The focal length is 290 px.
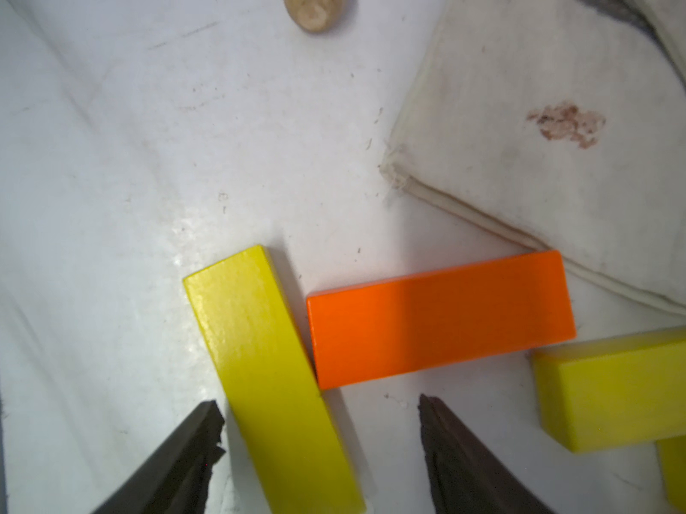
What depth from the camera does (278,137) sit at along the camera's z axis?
0.110 meters

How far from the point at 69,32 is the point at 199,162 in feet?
0.232

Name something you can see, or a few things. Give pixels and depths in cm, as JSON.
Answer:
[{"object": "flat yellow building block", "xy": [266, 369], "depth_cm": 9.6}, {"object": "orange block", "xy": [439, 316], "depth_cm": 10.2}]

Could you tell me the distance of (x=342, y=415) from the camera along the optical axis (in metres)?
0.112

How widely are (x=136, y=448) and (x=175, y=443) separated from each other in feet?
0.161

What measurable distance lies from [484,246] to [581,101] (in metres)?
0.068

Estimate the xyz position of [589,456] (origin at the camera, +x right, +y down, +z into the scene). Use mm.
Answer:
(95, 72, 122)

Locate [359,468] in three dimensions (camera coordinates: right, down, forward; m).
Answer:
(0.006, 0.075, 0.111)

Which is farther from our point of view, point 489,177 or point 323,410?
point 489,177

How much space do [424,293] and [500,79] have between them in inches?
3.47

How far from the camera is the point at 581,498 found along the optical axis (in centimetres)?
12.1

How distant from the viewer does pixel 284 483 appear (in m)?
0.095

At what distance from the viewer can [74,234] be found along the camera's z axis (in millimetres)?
101

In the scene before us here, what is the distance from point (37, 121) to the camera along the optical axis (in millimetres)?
100

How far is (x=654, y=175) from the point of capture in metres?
0.128

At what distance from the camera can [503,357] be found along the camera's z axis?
0.392 ft

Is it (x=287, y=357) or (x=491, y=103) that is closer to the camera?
(x=287, y=357)
